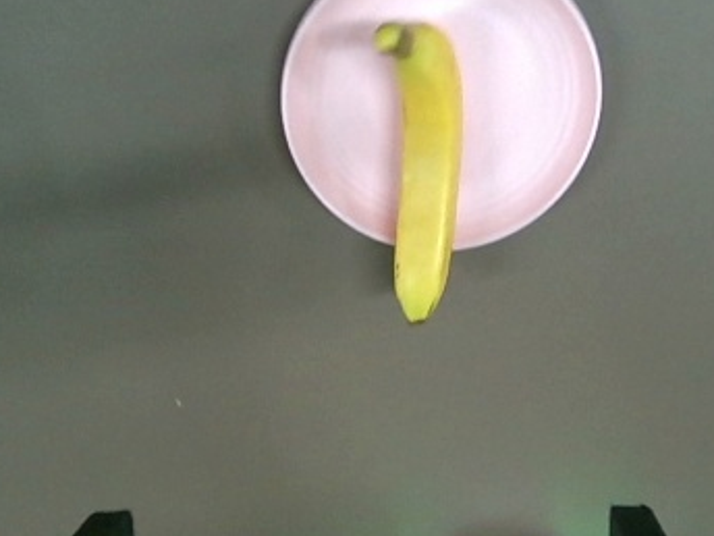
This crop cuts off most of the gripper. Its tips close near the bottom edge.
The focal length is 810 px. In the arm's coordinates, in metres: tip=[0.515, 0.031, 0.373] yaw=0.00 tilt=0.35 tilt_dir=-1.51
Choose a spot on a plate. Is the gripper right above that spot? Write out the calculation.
Plate: at (526, 48)
Spot straight below the gripper: (386, 52)
Offset right in the image ≈ 0.086 m
Offset up in the image ≈ 0.000 m
Image right, in the arm's axes = (cos(yaw), sin(yaw)) = (cos(0.00), sin(0.00)) = (1.000, 0.000)
Image up, in the arm's axes = (-sin(yaw), cos(yaw)) = (0.000, 1.000)
Move = offset right × image right + offset up × image up = 0.086 × (1.000, 0.000) + 0.000 × (0.000, 1.000) = (0.086, 0.000) m
Target = tip + move = (0.515, 0.031) + (0.086, 0.000) = (0.601, 0.031) m
Distance to move = √(0.086² + 0.000²) = 0.086 m
Lined up (within 0.02 m)? 0.086 ≥ 0.02, so no
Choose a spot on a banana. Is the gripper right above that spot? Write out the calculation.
Banana: at (418, 46)
Spot straight below the gripper: (386, 52)
Offset right in the image ≈ 0.019 m
Offset up in the image ≈ 0.012 m
Image right, in the arm's axes = (cos(yaw), sin(yaw)) = (cos(0.00), sin(0.00)) = (1.000, 0.000)
Image up, in the arm's axes = (-sin(yaw), cos(yaw)) = (0.000, 1.000)
Move = offset right × image right + offset up × image up = 0.019 × (1.000, 0.000) + 0.012 × (0.000, 1.000) = (0.019, 0.012) m
Target = tip + move = (0.515, 0.031) + (0.019, 0.012) = (0.534, 0.043) m
Distance to move = √(0.019² + 0.012²) = 0.022 m
Lined up (within 0.02 m)? 0.022 ≥ 0.02, so no
